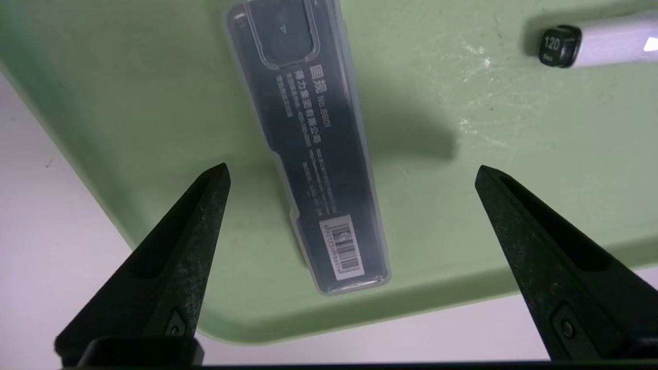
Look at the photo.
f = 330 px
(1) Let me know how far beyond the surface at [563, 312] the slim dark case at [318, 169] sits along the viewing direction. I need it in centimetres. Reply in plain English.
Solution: Estimated 4.3 cm.
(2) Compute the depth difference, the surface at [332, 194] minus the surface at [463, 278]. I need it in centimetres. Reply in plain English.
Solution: Depth difference is -4.8 cm.
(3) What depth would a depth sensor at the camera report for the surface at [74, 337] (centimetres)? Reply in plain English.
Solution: 6.1 cm, roughly.
